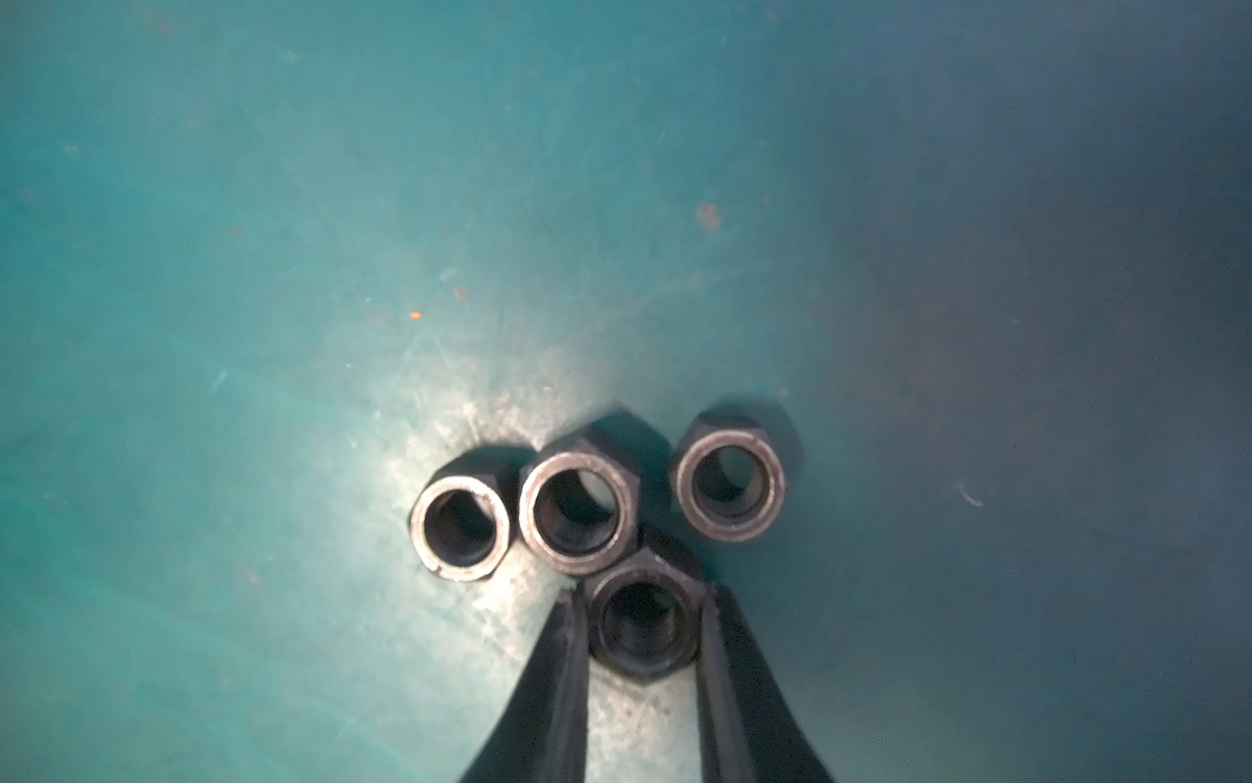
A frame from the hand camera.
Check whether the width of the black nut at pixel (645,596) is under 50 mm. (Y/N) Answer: Y
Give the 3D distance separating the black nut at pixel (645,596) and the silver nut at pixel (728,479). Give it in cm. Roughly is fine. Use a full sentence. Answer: As the crow flies, the black nut at pixel (645,596) to the silver nut at pixel (728,479) is 3 cm.
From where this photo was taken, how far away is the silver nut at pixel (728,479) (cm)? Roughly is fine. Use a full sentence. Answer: The silver nut at pixel (728,479) appears at a camera distance of 9 cm.
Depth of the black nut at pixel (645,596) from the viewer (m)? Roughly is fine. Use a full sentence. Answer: The range from the camera to the black nut at pixel (645,596) is 0.09 m.
